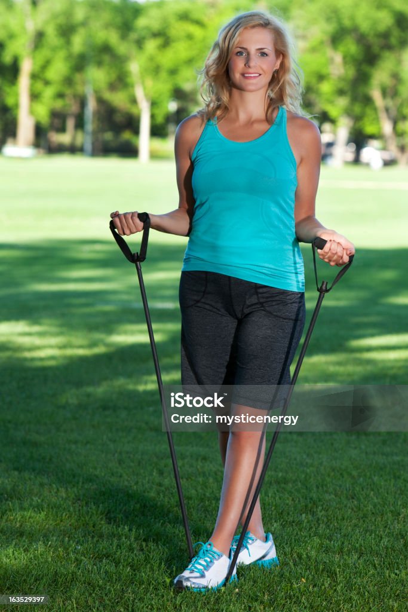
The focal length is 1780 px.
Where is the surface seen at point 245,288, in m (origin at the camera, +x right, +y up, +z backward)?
(0.15, 0.06, -6.26)

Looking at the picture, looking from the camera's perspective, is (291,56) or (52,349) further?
(52,349)

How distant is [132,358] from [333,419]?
155 inches

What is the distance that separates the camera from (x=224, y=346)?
21.3ft

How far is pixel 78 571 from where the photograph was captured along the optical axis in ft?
21.6

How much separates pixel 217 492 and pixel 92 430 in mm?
2417

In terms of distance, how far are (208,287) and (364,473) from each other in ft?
10.3

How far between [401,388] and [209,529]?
5.50m

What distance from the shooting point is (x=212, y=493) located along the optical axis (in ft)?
27.8

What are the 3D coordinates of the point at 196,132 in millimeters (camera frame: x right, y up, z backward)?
(-29, 643, -6602)

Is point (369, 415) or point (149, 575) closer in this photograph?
point (149, 575)

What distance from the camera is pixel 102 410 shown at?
1182cm

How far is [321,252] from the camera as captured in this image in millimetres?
5980

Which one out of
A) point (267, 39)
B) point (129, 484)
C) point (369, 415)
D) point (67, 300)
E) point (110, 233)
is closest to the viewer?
point (267, 39)

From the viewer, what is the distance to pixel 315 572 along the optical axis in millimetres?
6703

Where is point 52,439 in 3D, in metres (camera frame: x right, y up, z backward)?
(-0.88, -0.78, -10.34)

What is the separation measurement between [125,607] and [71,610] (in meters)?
0.18

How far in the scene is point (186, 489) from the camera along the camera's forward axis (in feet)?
28.2

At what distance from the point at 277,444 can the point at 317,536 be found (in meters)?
3.05

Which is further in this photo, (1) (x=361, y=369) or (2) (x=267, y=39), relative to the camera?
(1) (x=361, y=369)

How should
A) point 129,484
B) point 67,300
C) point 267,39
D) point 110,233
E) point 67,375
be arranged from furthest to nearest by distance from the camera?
point 110,233, point 67,300, point 67,375, point 129,484, point 267,39

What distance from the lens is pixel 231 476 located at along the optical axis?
20.8ft

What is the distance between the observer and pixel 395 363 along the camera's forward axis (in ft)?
49.2
